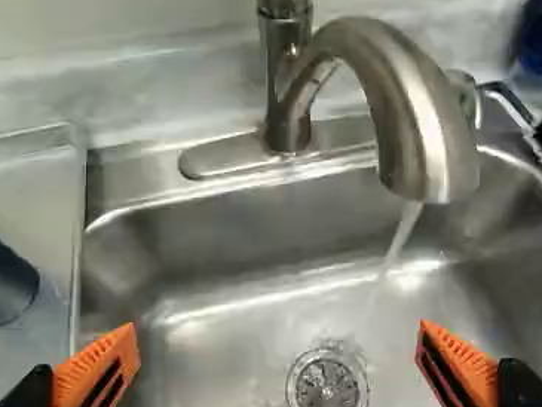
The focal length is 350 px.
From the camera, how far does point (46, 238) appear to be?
375 millimetres

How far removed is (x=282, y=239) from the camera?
0.494 metres

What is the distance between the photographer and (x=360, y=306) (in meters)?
0.543

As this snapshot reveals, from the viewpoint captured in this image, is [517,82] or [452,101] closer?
[452,101]

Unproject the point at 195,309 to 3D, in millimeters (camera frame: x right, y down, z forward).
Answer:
(-114, 161, 522)

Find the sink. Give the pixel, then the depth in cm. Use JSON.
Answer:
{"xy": [229, 382], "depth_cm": 48.1}

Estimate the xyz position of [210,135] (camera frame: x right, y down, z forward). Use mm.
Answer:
(-77, -83, 462)

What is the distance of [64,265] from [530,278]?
1.760ft

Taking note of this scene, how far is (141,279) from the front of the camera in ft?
1.549

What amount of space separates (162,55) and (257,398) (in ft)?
1.477

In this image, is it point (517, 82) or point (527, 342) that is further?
point (517, 82)

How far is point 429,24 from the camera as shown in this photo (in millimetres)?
452

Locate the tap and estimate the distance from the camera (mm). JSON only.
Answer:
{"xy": [431, 137], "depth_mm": 179}

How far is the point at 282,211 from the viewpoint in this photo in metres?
0.454

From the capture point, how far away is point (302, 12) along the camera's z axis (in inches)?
12.16

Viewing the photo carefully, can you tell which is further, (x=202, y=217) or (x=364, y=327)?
(x=364, y=327)

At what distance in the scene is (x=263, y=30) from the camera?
32.7 cm

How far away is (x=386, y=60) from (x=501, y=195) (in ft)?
1.120

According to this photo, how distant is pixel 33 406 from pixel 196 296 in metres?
0.420
